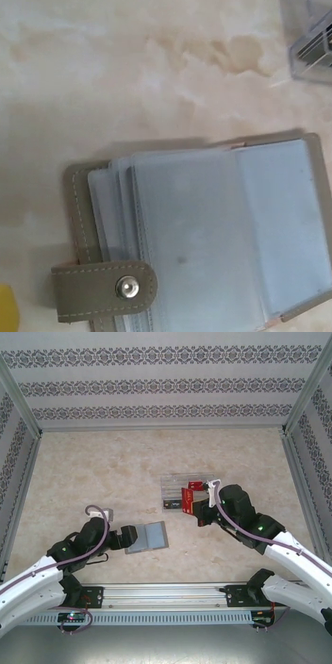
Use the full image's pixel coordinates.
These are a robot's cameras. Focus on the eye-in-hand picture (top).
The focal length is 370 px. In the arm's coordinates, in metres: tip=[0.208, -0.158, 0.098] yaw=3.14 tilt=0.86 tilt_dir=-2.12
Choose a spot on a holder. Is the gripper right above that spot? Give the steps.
Holder: pixel (205, 258)
Spot straight below the gripper: (115, 290)
Gap right in the image ≈ 0.048 m
Gap up in the image ≈ 0.013 m
Image right, in the arm's axes = (cos(yaw), sin(yaw)) = (cos(3.14), sin(3.14)) = (-1.000, 0.002)
Image up, in the arm's axes = (-sin(yaw), cos(yaw)) = (-0.002, -1.000)
Move = gap right × image right + gap up × image up = 0.048 × (-1.000, 0.002) + 0.013 × (-0.002, -1.000) = (-0.048, -0.013) m
Goal = tip + move = (0.208, -0.158) + (-0.048, -0.013) = (0.160, -0.171) m
Length of the move = √((-0.048)² + (-0.013)²) = 0.050 m
Lined up (within 0.02 m)? 0.050 ≥ 0.02, so no
